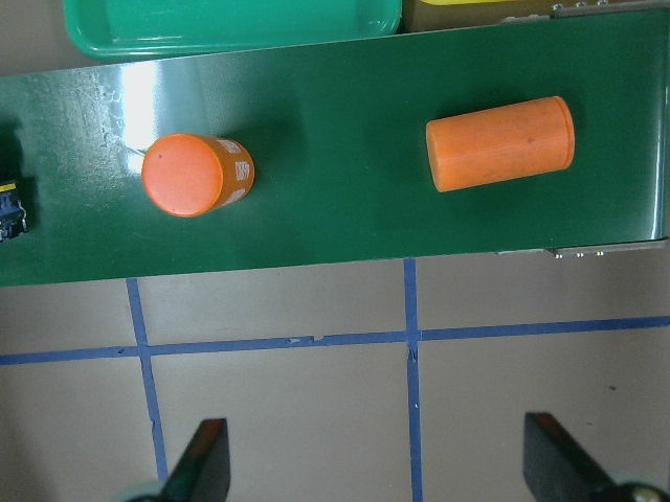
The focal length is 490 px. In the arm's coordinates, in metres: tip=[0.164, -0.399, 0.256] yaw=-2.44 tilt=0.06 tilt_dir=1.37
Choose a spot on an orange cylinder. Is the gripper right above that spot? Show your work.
Orange cylinder: pixel (519, 140)
Going straight down, the gripper lands at: (366, 271)
Gap right in the image ~ 0.091 m
Gap up in the image ~ 0.100 m
Image right, in the arm's axes = (cos(yaw), sin(yaw)) = (cos(-2.44), sin(-2.44)) = (-0.764, -0.645)
Image up, in the arm's axes = (-sin(yaw), cos(yaw)) = (0.645, -0.764)
Move = gap right * image right + gap up * image up = 0.091 * (-0.764, -0.645) + 0.100 * (0.645, -0.764) = (-0.005, -0.135) m
Goal = tip + move = (0.164, -0.399) + (-0.005, -0.135) = (0.159, -0.534) m
Length of the move = sqrt((-0.005)**2 + (-0.135)**2) = 0.135 m
Lined up (within 0.02 m)? 0.135 >= 0.02, so no
